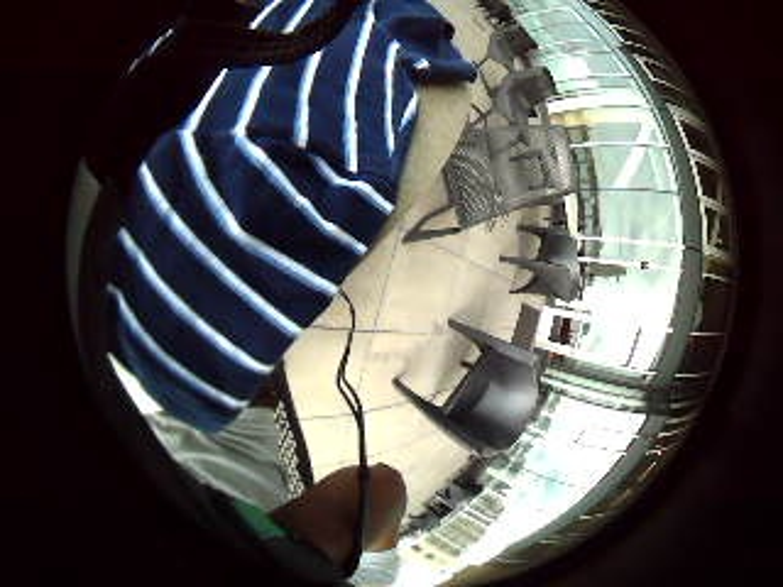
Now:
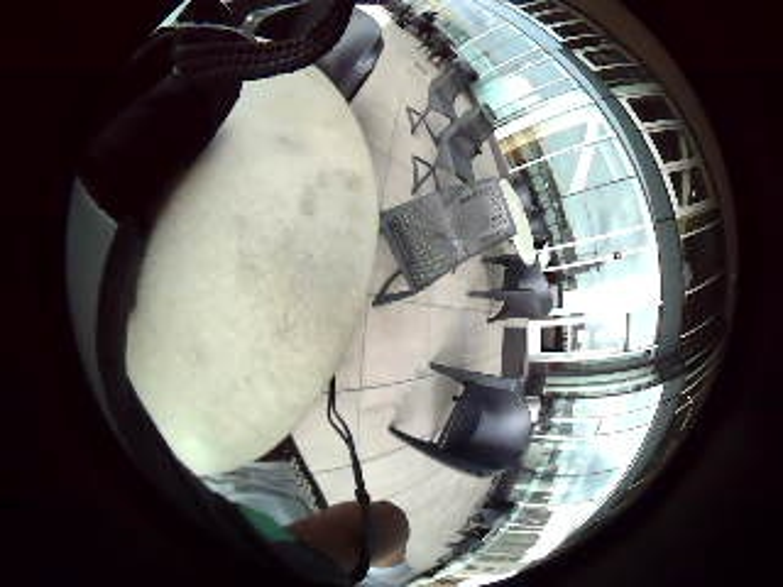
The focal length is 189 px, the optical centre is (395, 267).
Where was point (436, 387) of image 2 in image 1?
[448, 347]
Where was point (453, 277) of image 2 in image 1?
[489, 235]
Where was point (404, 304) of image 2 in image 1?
[436, 249]
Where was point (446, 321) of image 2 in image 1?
[471, 280]
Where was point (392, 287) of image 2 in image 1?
[428, 225]
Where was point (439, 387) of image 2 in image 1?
[451, 348]
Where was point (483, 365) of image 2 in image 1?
[494, 336]
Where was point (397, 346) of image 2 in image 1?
[420, 293]
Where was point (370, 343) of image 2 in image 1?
[393, 283]
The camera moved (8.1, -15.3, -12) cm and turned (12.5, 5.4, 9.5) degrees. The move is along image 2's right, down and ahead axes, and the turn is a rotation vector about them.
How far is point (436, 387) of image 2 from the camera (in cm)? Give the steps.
Match in image 1: (448, 347)
Lens distortion: too large to triangulate
Depth ≈ 148.9 cm
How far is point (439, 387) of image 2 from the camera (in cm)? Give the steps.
Match in image 1: (451, 348)
Lens distortion: too large to triangulate
Depth ≈ 151.3 cm
